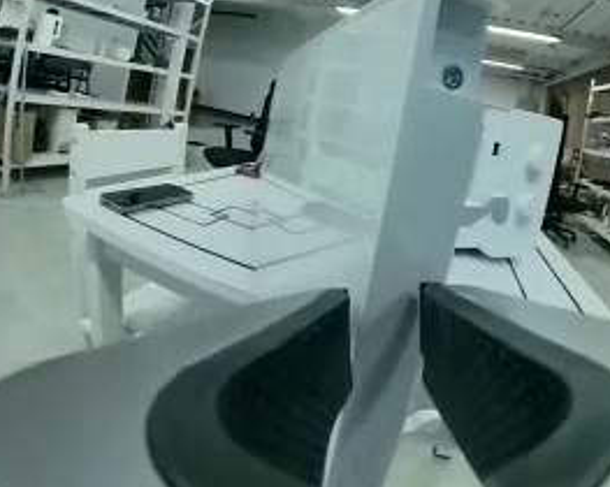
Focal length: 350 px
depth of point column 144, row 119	3.66 meters
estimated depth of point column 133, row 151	0.84 meters
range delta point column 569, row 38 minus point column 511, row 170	2.76 meters
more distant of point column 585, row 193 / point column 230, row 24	point column 230, row 24
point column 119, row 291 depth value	0.62 meters
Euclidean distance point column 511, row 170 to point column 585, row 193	4.28 meters
